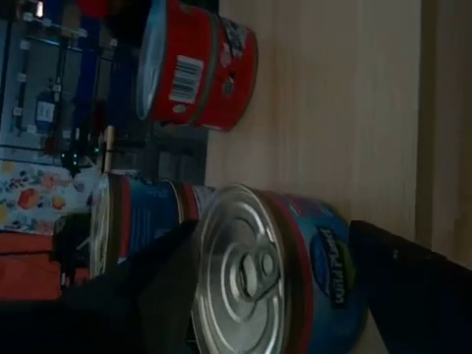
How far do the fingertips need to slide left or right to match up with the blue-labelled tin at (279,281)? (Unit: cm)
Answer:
0.1 cm left
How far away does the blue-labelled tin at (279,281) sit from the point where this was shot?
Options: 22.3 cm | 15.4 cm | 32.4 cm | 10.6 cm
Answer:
10.6 cm
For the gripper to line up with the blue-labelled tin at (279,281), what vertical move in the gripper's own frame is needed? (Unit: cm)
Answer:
1.3 cm down
